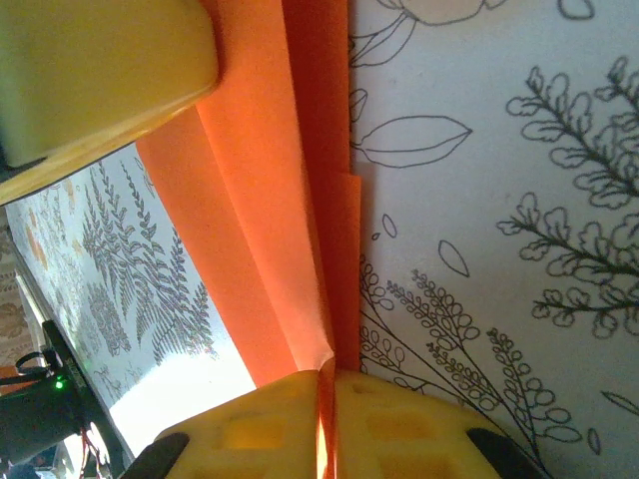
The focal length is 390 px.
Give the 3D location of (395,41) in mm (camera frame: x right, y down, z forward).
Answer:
(12, -32, 62)

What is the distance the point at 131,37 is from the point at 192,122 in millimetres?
41

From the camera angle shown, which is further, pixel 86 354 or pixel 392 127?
pixel 86 354

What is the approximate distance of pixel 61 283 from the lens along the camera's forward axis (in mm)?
334

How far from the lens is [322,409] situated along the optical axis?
8.7 centimetres

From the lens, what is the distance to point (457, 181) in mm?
61

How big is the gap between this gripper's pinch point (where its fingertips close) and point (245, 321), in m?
0.033

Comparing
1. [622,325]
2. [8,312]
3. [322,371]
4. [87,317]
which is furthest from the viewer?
[8,312]

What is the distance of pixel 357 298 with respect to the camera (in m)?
0.080

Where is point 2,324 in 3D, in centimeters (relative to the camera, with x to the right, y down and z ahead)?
(-50.2, 13.4, 60.4)

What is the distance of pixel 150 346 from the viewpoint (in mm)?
194

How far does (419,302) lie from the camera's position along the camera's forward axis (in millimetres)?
71

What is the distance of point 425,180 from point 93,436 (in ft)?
1.352

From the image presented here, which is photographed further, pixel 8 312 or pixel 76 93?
pixel 8 312

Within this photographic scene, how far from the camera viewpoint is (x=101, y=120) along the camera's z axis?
0.200ft

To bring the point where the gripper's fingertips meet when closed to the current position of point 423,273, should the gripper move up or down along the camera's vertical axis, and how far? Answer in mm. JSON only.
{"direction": "up", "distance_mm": 29}

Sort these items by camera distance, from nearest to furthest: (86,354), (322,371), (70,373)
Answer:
1. (322,371)
2. (86,354)
3. (70,373)

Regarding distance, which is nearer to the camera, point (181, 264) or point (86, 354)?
point (181, 264)

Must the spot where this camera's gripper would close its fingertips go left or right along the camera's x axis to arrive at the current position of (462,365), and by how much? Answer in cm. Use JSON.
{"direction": "right", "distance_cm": 2.3}

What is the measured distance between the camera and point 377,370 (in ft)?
0.274

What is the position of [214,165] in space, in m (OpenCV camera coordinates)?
(-0.029, -0.020, 0.104)

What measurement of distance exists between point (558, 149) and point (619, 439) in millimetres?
41

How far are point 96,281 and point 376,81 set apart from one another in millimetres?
238

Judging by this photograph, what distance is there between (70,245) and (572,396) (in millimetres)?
303

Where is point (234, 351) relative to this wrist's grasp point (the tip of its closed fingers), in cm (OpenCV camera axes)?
(-3.0, 0.2, 3.6)

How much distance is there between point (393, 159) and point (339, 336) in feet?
0.132

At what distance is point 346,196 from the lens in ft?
0.247
